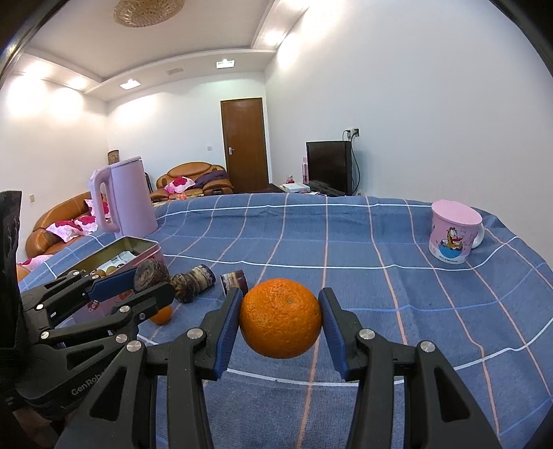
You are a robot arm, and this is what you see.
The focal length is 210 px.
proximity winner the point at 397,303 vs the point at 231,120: The point at 397,303
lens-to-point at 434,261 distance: 0.28 m
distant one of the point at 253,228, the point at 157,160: The point at 157,160
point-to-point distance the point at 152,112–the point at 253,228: 4.59 m
